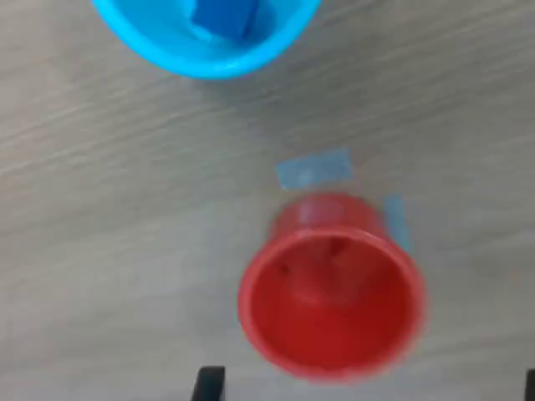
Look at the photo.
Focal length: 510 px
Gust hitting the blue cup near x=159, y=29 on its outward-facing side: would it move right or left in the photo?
right
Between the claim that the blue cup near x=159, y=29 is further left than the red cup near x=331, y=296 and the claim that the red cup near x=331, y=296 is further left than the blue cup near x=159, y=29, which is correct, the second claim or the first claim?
the first claim
